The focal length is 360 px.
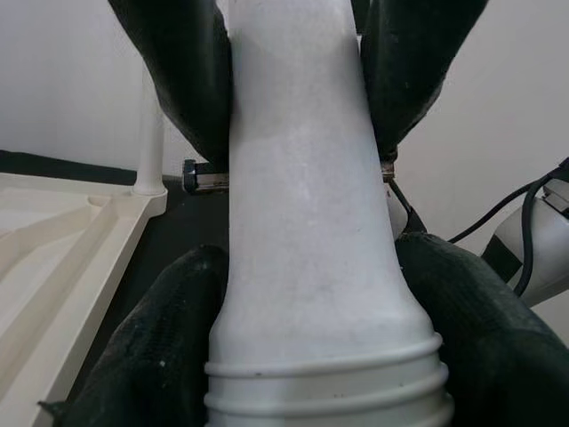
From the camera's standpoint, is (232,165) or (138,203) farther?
(138,203)

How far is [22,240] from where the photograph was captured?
1.292 ft

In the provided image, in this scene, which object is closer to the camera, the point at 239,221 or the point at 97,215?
the point at 239,221

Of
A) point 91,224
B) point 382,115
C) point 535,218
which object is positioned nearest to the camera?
point 382,115

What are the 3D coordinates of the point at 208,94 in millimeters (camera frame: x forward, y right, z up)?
(71, -15, 24)

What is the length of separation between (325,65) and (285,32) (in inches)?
0.46

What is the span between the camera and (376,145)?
87 mm

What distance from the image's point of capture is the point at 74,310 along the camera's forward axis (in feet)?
1.086

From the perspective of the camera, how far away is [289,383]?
5.7 centimetres

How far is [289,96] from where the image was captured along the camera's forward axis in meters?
0.076

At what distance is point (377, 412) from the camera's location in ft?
0.182

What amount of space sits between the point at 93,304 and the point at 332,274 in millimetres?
308

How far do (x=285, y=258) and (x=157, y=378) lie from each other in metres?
0.028

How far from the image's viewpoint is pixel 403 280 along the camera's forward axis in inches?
2.72

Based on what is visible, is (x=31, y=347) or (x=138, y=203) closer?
(x=31, y=347)

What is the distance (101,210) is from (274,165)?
0.445 m

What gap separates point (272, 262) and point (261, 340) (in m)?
0.014

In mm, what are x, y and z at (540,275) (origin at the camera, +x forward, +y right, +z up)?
(249, 176, -41)

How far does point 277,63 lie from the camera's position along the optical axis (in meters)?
0.078

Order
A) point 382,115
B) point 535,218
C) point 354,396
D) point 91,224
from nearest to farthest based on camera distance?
point 354,396 → point 382,115 → point 535,218 → point 91,224

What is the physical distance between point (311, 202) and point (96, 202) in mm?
500

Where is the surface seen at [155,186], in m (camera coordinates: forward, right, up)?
(0.552, -0.200, 0.045)

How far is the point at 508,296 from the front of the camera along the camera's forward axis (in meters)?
0.062
